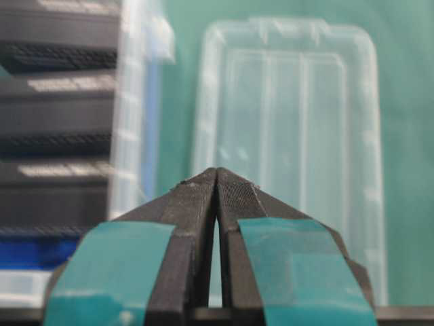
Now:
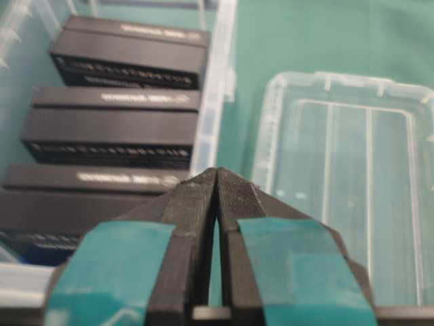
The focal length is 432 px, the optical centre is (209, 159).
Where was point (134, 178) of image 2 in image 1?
[74, 170]
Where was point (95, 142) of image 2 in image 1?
[32, 135]
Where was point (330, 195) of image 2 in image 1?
[268, 152]
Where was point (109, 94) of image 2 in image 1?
[42, 84]
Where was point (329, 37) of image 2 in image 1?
out of view
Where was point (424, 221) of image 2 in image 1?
[353, 170]
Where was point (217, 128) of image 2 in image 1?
[137, 124]
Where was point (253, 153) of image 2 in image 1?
[196, 114]
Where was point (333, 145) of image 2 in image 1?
[272, 100]
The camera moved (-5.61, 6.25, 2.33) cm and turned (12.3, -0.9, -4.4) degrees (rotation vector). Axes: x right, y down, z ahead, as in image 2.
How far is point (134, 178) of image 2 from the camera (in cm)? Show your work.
Match in image 1: (74, 170)
Lens distortion: small
Without the rotation = (74, 170) rotated by (-12.3, 0.9, 4.4) degrees = (74, 254)
Disparity in y = 254 − 178 = 76 px
Pixels from centre = 254 − 159 = 95 px
Depth = (focal length × move down − pixels from centre × move ahead) / disparity = (432 × 6.25 − 95 × 2.33) / 76 = (2700 − 221.35) / 76 = 2478.65 / 76 = 32.6 cm
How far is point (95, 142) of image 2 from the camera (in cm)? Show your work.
Match in image 1: (32, 135)
Lens distortion: small
Without the rotation = (32, 135) rotated by (-12.3, 0.9, 4.4) degrees = (37, 215)
Disparity in y = 215 − 142 = 73 px
Pixels from centre = 215 − 159 = 56 px
Depth = (focal length × move down − pixels from centre × move ahead) / disparity = (432 × 6.25 − 56 × 2.33) / 73 = (2700 − 130.48) / 73 = 2569.52 / 73 = 35.2 cm
